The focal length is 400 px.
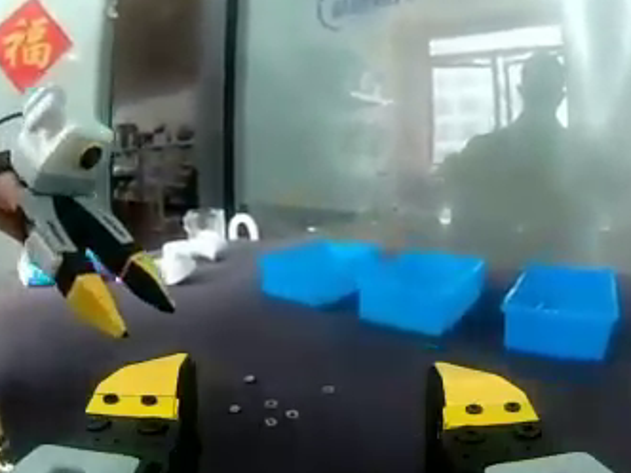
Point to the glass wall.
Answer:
(546, 50)

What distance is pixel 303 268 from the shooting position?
0.528 m

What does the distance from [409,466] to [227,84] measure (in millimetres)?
983

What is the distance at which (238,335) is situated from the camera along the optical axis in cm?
43.7

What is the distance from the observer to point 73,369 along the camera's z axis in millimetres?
320

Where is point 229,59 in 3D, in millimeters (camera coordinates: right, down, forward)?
(-232, -463, 975)

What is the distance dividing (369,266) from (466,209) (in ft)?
0.762

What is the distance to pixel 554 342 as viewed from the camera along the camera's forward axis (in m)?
0.331

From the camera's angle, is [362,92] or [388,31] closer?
[388,31]

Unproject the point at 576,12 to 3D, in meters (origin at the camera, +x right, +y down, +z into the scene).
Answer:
(0.441, -0.354, 0.487)

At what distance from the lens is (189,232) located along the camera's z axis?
32.92 inches

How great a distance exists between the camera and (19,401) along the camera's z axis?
249 millimetres

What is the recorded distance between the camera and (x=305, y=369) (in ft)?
1.192

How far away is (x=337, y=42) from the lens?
79.7cm

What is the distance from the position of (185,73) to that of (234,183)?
53.9 cm

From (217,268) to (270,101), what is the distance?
0.462 m

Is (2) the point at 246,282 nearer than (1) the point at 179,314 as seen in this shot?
No
